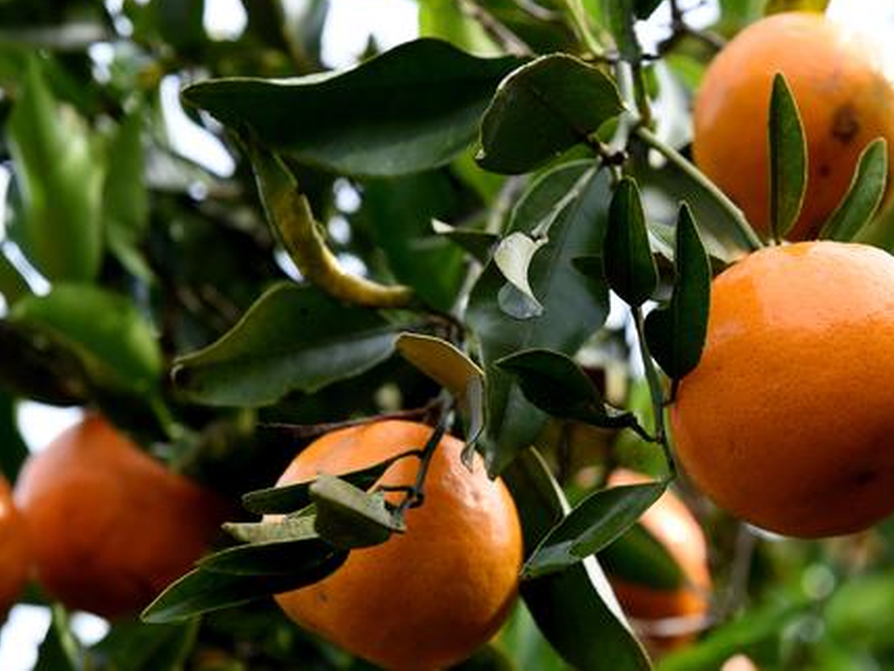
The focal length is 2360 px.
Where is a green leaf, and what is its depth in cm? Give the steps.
Location: (367, 111)
Edge pixels: (192, 103), (492, 94)
Span in the image = √((492 − 192)² + (103 − 94)²) = 300 px
Actual span ≈ 7.7 cm
Distance from the camera = focal length × actual span / span in the image = 2360 × 7.7 / 300 = 60.6 cm
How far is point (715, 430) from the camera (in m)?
0.534
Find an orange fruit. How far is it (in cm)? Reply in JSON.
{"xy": [822, 388], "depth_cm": 52.5}
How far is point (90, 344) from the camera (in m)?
0.752
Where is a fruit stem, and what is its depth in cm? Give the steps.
Location: (653, 388)
Edge pixels: (636, 305), (674, 478)
Span in the image = √((674 − 636)² + (478 − 305)²) = 177 px
Actual span ≈ 4.1 cm
Distance from the camera = focal length × actual span / span in the image = 2360 × 4.1 / 177 = 54.7 cm
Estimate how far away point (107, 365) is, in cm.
76.2
